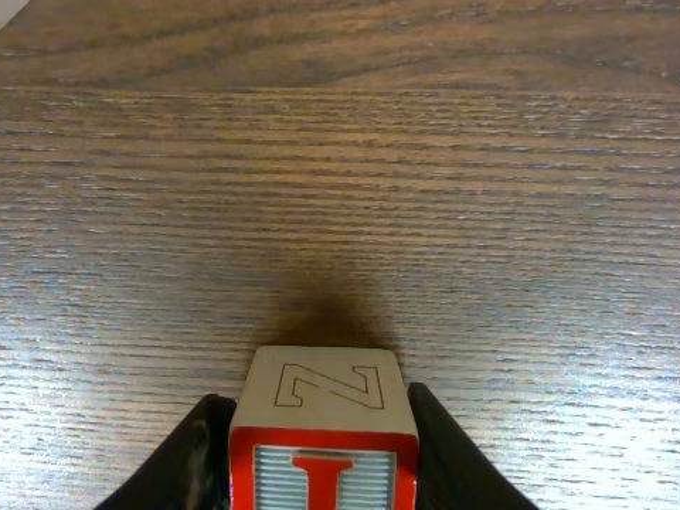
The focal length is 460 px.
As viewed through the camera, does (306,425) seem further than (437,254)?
No

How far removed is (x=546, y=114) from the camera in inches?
3.61

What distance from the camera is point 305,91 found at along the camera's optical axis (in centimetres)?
9.0

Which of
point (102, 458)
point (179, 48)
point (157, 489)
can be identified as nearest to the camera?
point (157, 489)

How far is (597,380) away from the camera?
0.10m

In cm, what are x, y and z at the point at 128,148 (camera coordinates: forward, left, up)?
(9.1, 4.4, 2.2)

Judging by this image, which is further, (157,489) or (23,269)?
(23,269)

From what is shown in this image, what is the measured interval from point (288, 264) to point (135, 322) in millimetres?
37

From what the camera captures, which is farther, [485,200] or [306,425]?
[485,200]

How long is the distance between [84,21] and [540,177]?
3.75 inches

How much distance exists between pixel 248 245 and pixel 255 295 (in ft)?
0.04

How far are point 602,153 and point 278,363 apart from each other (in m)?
0.08

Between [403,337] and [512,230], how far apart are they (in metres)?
0.03

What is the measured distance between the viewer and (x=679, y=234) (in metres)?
0.10

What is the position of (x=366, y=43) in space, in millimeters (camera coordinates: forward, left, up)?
(88, -5, 40)

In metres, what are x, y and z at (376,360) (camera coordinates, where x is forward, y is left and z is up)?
(0.096, -0.007, -0.022)

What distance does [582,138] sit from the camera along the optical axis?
0.304 feet

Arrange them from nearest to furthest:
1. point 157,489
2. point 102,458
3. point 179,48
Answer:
point 157,489
point 179,48
point 102,458

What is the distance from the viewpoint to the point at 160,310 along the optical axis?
9.9cm

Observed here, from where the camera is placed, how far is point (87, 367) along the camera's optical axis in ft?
0.34

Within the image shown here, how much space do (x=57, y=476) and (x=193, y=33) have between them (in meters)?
0.11

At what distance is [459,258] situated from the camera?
9.8 cm

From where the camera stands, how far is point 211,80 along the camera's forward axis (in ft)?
0.29
